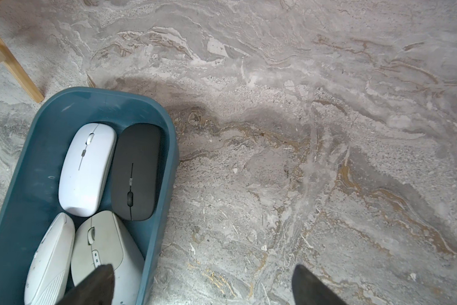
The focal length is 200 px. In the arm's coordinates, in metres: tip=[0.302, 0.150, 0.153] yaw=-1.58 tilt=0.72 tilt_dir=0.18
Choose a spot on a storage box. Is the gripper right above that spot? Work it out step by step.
Storage box: at (29, 176)
Where the gripper would land: (224, 239)
Offset right in the picture ~ -0.208 m
Offset up in the picture ~ 0.061 m
Picture right, in the arm's axes = (cos(yaw), sin(yaw)) = (cos(-1.58), sin(-1.58)) = (-0.009, -1.000)
Picture up, in the arm's axes = (-sin(yaw), cos(yaw)) = (1.000, -0.009)
Move = offset right * picture right + offset up * picture up = -0.208 * (-0.009, -1.000) + 0.061 * (1.000, -0.009) = (0.063, 0.207) m
Target = tip + move = (0.302, 0.150) + (0.063, 0.207) = (0.365, 0.357) m
Length of the move = sqrt(0.063**2 + 0.207**2) = 0.216 m
Lined up (within 0.02 m)? 0.216 >= 0.02, so no
